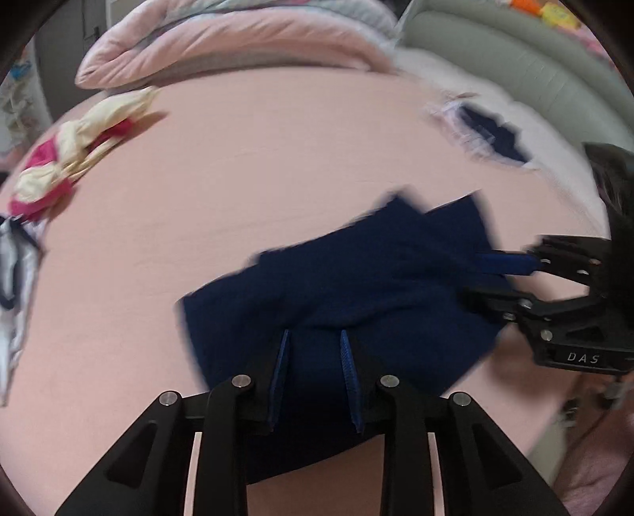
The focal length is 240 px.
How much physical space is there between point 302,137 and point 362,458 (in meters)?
0.311

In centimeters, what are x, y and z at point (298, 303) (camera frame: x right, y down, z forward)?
(-0.8, 1.8, 12.6)

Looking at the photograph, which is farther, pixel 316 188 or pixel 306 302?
pixel 316 188

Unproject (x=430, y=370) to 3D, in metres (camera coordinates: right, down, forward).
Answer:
(0.067, 0.058, 0.121)

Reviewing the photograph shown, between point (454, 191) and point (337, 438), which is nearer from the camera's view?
point (337, 438)

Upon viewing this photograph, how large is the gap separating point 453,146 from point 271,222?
0.320 m

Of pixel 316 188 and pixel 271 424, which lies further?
pixel 316 188

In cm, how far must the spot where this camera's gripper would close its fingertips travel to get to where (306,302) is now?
1.8

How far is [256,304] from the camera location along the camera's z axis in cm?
12.3

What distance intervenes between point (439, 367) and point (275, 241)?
141 mm

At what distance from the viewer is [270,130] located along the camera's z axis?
271 mm

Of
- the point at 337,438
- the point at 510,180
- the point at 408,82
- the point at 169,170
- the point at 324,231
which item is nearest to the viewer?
the point at 337,438

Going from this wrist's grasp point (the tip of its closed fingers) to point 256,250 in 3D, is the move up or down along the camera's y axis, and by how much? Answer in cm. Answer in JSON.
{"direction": "up", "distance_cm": 4.9}

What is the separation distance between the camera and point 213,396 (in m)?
0.064

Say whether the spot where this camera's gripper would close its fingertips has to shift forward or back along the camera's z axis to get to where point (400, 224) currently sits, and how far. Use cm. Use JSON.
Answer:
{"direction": "forward", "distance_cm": 4.0}

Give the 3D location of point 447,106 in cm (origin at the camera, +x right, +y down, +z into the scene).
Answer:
(25.6, -31.2, 34.0)

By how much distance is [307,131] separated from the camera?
0.897 ft

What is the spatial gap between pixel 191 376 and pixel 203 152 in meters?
0.238

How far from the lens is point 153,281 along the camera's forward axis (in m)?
0.152

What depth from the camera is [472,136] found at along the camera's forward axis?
0.300 metres

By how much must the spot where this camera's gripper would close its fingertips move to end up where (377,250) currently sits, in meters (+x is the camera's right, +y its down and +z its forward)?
(0.041, -0.047, 0.022)

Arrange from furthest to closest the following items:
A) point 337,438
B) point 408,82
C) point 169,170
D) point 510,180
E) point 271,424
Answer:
point 408,82, point 510,180, point 169,170, point 337,438, point 271,424

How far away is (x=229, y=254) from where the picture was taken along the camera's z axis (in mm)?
170

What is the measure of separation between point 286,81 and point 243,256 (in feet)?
1.493

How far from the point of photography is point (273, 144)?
0.828 feet

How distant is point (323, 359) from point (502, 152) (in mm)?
459

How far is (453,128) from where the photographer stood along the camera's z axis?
32.1 cm
